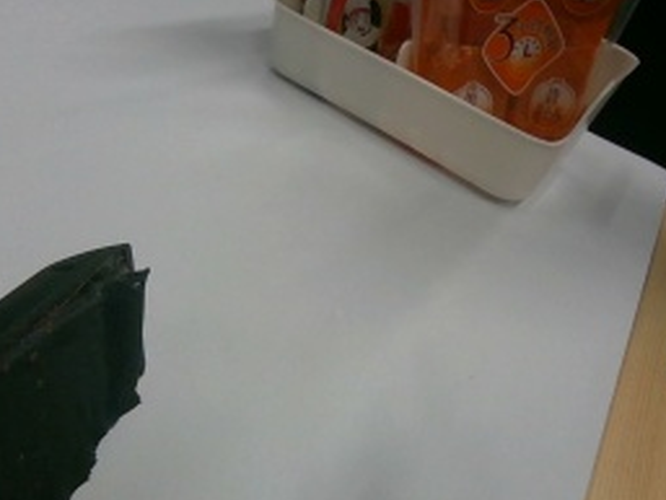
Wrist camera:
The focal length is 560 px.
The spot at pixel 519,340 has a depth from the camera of 0.264 m.
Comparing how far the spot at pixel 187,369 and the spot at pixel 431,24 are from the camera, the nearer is the spot at pixel 187,369.
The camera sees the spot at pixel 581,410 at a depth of 0.240 m.
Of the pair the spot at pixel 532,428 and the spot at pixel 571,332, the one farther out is the spot at pixel 571,332.
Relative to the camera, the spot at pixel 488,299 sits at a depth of 0.282 m.
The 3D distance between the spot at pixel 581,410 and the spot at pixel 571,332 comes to 0.051 m.
